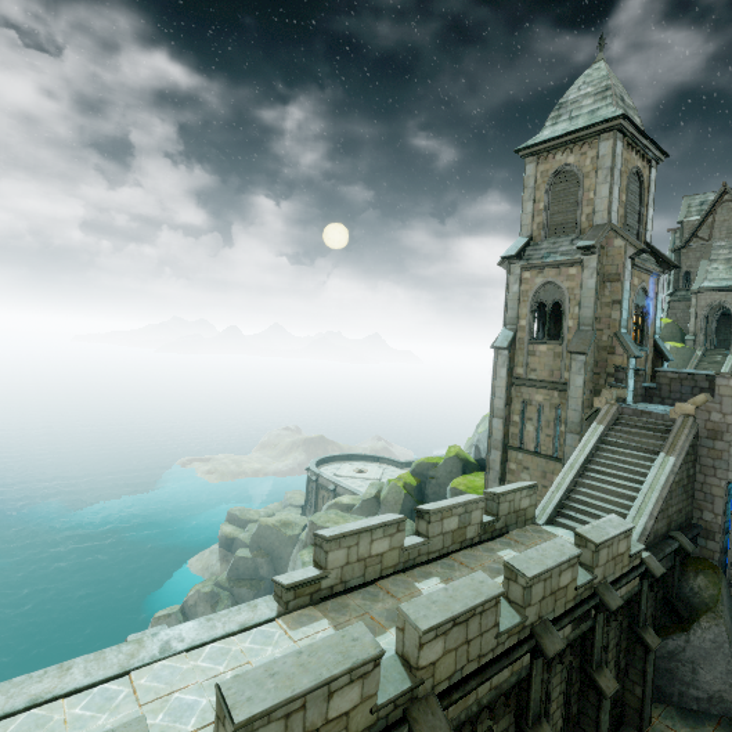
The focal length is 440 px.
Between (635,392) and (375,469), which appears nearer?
(635,392)

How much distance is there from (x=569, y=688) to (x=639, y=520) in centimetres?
547

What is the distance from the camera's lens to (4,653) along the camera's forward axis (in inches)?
2019

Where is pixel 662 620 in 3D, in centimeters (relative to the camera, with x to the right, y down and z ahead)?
(987, 841, 1445)

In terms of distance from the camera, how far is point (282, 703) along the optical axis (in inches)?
225

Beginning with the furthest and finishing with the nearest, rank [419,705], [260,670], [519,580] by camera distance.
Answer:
1. [519,580]
2. [419,705]
3. [260,670]

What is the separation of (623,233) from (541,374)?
24.7 feet

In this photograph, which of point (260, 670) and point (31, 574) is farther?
point (31, 574)

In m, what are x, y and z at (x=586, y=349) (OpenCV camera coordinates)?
(9.91, -0.77, 19.17)

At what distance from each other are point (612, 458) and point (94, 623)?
59.2 meters

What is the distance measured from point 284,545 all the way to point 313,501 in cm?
755

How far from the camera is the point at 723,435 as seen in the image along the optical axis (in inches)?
599

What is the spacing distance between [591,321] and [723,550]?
9931mm

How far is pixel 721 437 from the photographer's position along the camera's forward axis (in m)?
15.3

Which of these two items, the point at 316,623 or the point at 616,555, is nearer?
the point at 316,623

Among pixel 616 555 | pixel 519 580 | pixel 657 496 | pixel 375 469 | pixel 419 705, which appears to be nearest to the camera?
pixel 419 705

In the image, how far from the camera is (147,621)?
49.7 meters

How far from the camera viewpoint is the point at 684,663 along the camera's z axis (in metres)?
13.9

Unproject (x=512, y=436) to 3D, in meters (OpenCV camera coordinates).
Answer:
(7.80, 3.67, 23.00)

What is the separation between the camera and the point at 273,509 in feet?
209

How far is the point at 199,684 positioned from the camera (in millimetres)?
7671

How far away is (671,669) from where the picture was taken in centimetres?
1401

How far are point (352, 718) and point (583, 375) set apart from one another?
17047mm
